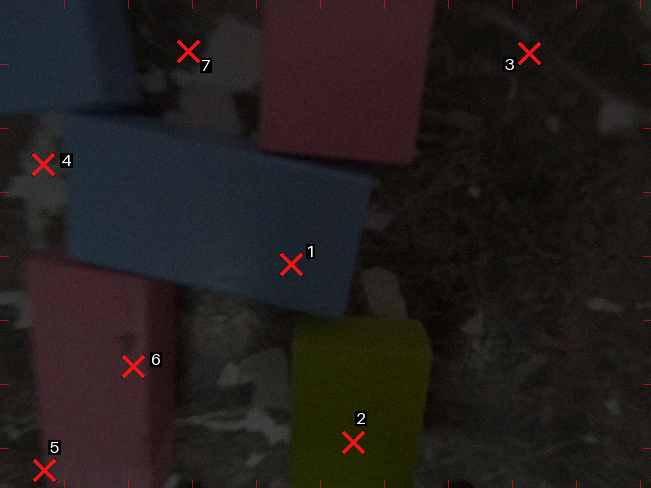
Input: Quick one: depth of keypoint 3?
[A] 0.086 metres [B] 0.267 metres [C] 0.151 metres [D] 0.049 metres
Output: A
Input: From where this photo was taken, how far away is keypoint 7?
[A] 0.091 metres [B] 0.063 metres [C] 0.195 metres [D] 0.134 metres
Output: A
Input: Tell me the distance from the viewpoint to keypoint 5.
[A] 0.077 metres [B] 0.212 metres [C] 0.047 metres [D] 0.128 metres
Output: D
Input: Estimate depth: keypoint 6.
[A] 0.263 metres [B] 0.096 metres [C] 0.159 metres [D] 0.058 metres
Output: B
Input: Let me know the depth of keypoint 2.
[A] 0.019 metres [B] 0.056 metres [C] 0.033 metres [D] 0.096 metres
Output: D
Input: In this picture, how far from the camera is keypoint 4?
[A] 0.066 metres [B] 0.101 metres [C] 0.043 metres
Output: B
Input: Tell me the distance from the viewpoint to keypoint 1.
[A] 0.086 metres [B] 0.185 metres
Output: A
